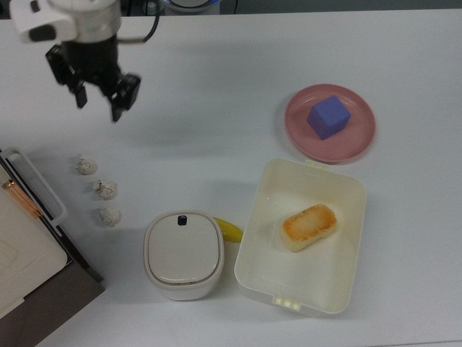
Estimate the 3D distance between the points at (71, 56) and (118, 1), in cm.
10.0
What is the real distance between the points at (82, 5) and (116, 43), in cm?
9.5
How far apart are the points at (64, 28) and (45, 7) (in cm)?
3.1
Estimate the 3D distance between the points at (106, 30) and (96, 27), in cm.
1.5
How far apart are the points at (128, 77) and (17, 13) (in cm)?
16.1
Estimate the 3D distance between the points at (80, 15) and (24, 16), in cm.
6.6
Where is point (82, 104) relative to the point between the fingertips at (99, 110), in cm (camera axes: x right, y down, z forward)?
-2.7, -1.0, -0.3
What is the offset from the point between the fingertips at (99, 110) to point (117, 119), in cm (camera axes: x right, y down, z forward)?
3.3, 1.6, -1.3
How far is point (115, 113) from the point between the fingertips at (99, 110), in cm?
4.1
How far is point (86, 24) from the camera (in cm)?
51.3
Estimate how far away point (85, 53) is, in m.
0.558
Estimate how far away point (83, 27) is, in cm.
51.5
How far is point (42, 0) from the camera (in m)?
0.511
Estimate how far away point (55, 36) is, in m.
0.520
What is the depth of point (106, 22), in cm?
52.5
